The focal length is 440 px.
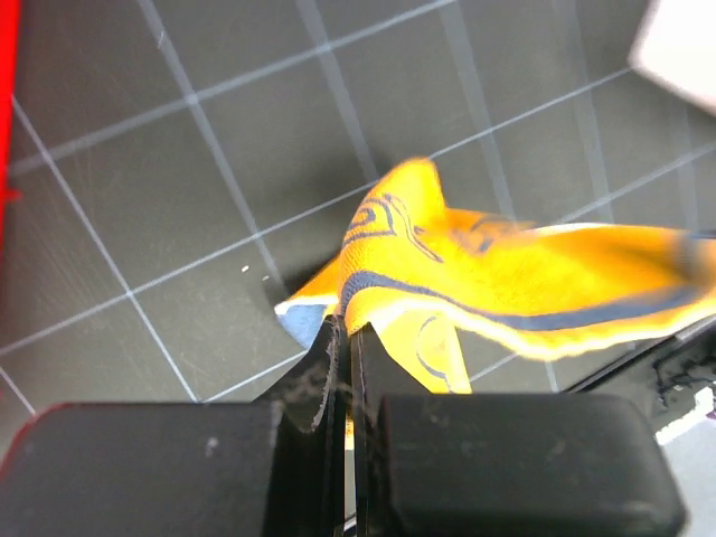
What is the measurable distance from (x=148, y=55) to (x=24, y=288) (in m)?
0.187

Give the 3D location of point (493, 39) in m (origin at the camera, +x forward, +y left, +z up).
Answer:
(0.367, -0.114, 0.195)

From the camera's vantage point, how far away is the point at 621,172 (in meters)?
0.433

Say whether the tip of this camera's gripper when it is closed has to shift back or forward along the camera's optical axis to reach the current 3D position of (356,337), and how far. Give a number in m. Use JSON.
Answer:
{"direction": "back", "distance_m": 0.029}

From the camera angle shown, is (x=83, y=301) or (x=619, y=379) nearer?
(x=83, y=301)

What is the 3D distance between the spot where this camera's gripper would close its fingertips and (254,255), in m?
0.220

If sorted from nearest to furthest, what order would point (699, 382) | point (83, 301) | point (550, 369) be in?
point (83, 301)
point (550, 369)
point (699, 382)

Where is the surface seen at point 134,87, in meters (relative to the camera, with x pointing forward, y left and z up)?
(0.303, 0.157, 0.128)

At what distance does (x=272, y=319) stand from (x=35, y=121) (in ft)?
0.708

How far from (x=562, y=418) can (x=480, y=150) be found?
38.2 centimetres

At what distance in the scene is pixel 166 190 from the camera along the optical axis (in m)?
0.323

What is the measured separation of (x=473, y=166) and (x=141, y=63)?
27.1 centimetres

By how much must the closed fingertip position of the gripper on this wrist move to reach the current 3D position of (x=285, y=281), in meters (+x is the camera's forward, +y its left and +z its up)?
(0.214, 0.057, 0.010)

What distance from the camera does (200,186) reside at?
329 millimetres

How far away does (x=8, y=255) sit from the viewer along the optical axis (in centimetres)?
30.4

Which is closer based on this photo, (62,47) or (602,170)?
(62,47)

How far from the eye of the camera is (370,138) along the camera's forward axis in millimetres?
357

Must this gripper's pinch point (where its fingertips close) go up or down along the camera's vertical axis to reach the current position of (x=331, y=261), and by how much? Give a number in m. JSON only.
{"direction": "up", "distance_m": 0.026}

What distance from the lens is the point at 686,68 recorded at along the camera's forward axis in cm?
41.7

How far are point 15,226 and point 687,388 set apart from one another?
2.252 ft

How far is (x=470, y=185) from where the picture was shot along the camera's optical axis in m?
0.390

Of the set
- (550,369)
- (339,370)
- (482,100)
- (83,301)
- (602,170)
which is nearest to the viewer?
(339,370)

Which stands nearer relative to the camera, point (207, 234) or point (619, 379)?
point (207, 234)

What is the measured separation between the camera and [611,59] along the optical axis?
0.402 meters

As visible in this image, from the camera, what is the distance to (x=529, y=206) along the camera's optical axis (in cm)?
41.2

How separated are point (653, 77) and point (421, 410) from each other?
20.22 inches

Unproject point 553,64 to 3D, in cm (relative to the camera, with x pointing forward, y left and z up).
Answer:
(38.7, -17.3, 18.4)
